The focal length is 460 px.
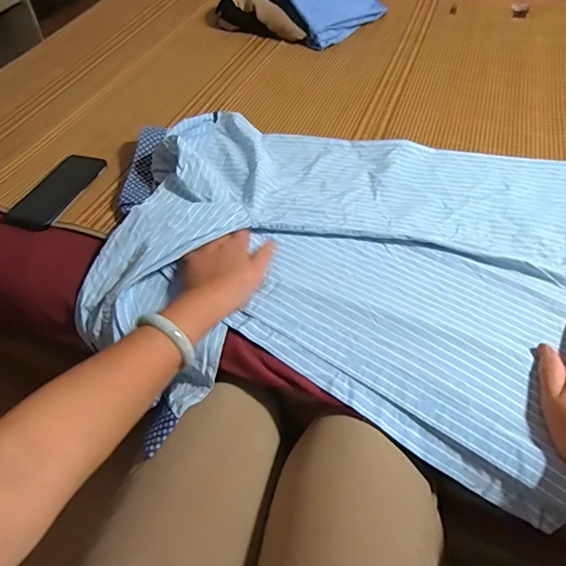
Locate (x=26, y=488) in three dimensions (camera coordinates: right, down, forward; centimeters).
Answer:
(-18.2, 14.1, 34.4)

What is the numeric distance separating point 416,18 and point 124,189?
0.78 m

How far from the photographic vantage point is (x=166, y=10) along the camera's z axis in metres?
1.08

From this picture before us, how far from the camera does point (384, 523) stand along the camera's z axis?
1.501 ft

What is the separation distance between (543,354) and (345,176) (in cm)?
33.9

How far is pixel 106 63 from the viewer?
3.126 feet

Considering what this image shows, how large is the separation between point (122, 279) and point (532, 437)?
1.528 ft

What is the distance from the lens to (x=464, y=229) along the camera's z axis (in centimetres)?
61.1

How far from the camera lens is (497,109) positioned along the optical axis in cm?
77.9

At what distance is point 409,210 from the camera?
0.63 metres

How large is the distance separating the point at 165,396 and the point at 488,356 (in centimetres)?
35.7

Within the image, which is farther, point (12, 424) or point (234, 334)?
point (234, 334)

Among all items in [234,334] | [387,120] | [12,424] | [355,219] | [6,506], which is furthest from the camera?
[387,120]

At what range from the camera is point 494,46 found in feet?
2.93

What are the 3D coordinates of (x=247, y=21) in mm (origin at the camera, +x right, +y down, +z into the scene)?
(-80, -596, 969)

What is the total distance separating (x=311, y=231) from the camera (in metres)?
0.60

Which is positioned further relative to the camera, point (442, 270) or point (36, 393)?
point (442, 270)

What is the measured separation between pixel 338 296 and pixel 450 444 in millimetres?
181

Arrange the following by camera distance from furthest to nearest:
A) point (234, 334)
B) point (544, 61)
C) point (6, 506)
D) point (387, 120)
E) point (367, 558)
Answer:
1. point (544, 61)
2. point (387, 120)
3. point (234, 334)
4. point (367, 558)
5. point (6, 506)

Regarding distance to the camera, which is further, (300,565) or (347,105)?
(347,105)

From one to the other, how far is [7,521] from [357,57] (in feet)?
2.98

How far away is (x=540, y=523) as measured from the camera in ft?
1.59

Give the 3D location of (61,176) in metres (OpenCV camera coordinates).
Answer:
(-0.353, -0.172, 0.700)
